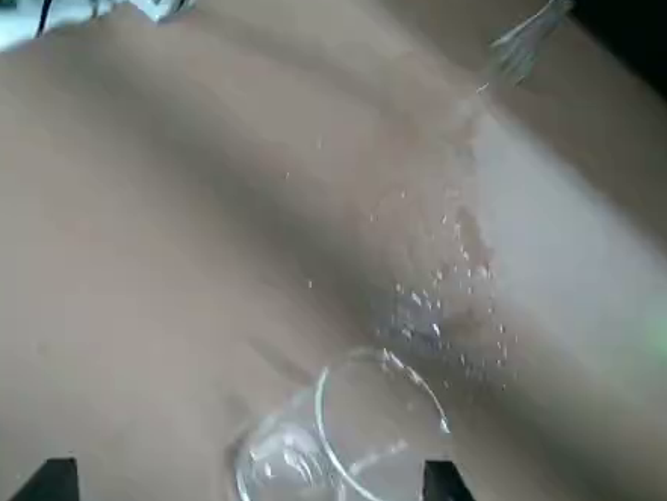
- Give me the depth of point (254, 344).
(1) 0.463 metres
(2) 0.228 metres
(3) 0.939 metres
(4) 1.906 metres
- (1) 0.463 metres
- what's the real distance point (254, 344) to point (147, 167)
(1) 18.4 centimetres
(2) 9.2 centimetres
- (1) 18.4 centimetres
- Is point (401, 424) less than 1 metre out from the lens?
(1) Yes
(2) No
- (1) Yes
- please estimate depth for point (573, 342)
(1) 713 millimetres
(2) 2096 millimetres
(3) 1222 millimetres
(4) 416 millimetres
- (1) 713 millimetres
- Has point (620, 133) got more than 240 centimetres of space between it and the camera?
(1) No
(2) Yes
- (1) No
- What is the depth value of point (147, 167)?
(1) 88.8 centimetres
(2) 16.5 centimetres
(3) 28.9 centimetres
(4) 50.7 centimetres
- (4) 50.7 centimetres
